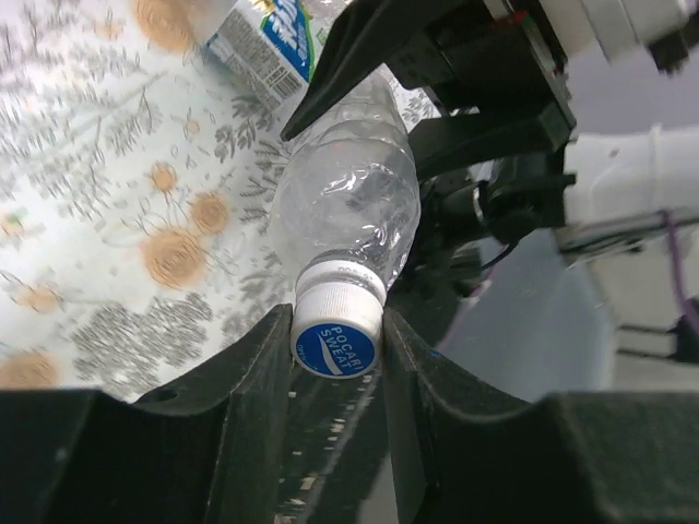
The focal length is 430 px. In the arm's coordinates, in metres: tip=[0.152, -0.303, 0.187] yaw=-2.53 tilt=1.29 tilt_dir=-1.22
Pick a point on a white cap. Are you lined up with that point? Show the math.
White cap: pixel (341, 295)
Spot straight below the gripper: (160, 352)
Gap right in the image ≈ -0.014 m (as if seen from straight overhead; perspective puts the point's pixel right of the landing spot)
Gap up in the image ≈ 0.003 m
Image right, in the arm's axes = (cos(yaw), sin(yaw)) = (cos(-2.53), sin(-2.53)) = (-0.819, -0.574)
Image up, in the arm's axes = (-sin(yaw), cos(yaw)) = (0.574, -0.819)
Move = gap right * image right + gap up * image up = -0.014 * (-0.819, -0.574) + 0.003 * (0.574, -0.819) = (0.013, 0.006) m
Target = tip + move = (0.152, -0.303) + (0.013, 0.006) = (0.165, -0.297) m
Length of the move = sqrt(0.013^2 + 0.006^2) = 0.014 m
Lined up (within 0.02 m)? 0.014 < 0.02, so yes
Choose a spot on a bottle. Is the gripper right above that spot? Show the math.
Bottle: pixel (345, 206)
Spot straight below the gripper: (160, 352)
Gap right in the image ≈ -0.001 m
Gap up in the image ≈ 0.041 m
Image right, in the arm's axes = (cos(yaw), sin(yaw)) = (cos(-2.53), sin(-2.53)) = (-0.819, -0.574)
Image up, in the arm's axes = (-sin(yaw), cos(yaw)) = (0.574, -0.819)
Move = gap right * image right + gap up * image up = -0.001 * (-0.819, -0.574) + 0.041 * (0.574, -0.819) = (0.024, -0.033) m
Target = tip + move = (0.152, -0.303) + (0.024, -0.033) = (0.176, -0.336) m
Length of the move = sqrt(0.024^2 + (-0.033)^2) = 0.041 m
Lined up (within 0.02 m)? 0.041 >= 0.02, so no
